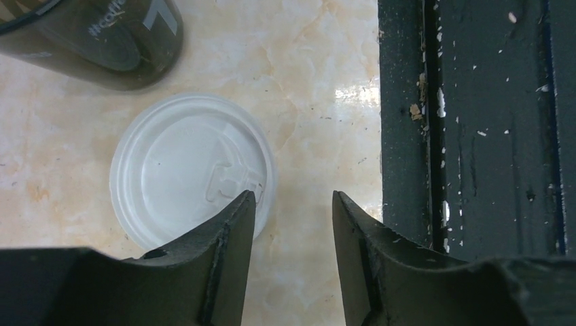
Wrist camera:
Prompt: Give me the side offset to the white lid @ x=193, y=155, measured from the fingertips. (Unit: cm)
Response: left by 6.0 centimetres

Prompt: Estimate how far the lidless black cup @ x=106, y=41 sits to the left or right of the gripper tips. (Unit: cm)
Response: left by 7.5 centimetres

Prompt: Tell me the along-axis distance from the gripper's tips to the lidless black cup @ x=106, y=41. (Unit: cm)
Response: 3.1 centimetres

